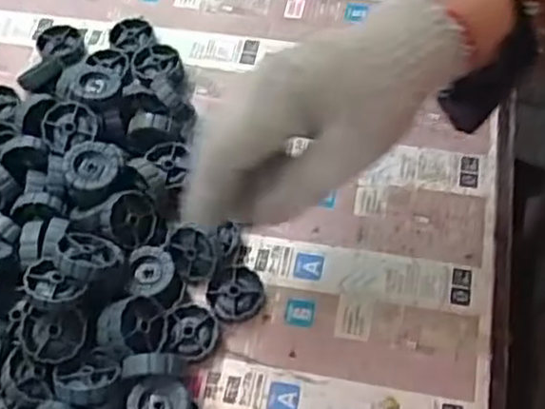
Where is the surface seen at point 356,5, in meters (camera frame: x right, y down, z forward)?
(0.074, -0.176, 0.629)

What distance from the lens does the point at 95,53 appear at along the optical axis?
0.600 meters

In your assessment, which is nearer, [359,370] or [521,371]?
[359,370]

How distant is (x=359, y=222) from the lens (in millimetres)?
521

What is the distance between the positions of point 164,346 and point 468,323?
202 millimetres

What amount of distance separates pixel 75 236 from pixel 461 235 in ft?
0.879

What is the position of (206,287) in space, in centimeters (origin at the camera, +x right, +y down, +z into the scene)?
(-4.6, 5.8, 49.8)

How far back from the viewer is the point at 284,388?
0.461 metres

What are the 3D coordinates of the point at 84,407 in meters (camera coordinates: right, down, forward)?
(-0.113, 0.121, 0.427)

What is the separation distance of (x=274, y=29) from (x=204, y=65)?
0.232 ft

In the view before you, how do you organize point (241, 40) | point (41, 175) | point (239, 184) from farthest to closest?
point (241, 40), point (41, 175), point (239, 184)

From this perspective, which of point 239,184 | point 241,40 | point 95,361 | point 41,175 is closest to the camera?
point 239,184

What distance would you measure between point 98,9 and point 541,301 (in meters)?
0.446

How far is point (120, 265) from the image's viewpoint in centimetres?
47.0

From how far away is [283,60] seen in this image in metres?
0.378

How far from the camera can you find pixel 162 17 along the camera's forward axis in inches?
24.36

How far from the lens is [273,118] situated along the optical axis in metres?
0.372

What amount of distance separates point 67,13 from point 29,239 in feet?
0.842

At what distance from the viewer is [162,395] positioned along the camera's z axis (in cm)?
44.3

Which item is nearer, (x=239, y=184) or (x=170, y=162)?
(x=239, y=184)

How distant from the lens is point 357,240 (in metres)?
0.516

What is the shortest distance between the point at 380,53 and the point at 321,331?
0.643ft

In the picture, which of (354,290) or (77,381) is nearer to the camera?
(77,381)
